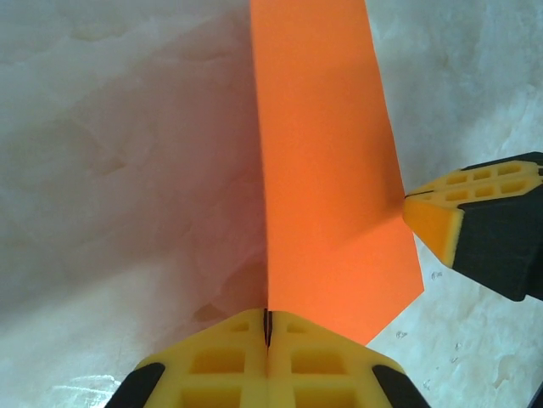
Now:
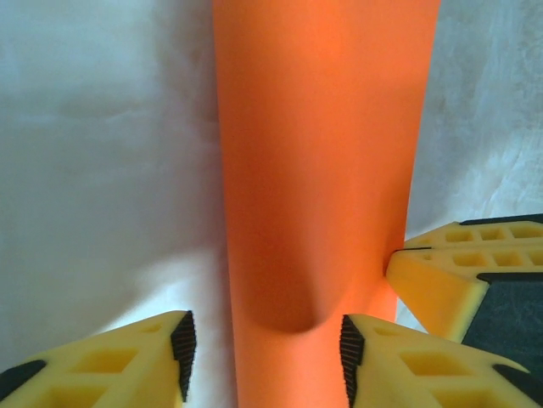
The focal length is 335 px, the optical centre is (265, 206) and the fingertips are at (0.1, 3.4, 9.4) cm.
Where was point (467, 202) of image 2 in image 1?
[479, 148]
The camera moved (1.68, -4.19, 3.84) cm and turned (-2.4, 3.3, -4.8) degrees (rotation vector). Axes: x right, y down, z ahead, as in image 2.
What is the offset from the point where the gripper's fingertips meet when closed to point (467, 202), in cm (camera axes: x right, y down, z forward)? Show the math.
In image 1: (479, 148)
Lens distortion: small
Without the rotation = (479, 148) rotated by (2.4, -3.3, 4.8) degrees = (459, 153)
Parallax in y = 153 − 202 = -49 px
Pixels from centre = 153 − 206 = -53 px
Depth = (focal length × move down − pixels from centre × move ahead) ÷ parallax = (335 × (-4.19) − (-53) × 3.84) ÷ (-49) = (-1403.65 − (-203.52)) ÷ (-49) = -1200.13 ÷ (-49) = 24.5 cm
Right of the camera ≈ 15.0 cm
Down from the camera ≈ -0.3 cm
Offset = (right, down, depth) − fingertips = (15.0, -0.3, 24.5) − (0.1, 3.4, 9.4) = (14.9, -3.7, 15.1) cm
If I closed now, would that point be between the fingertips? no
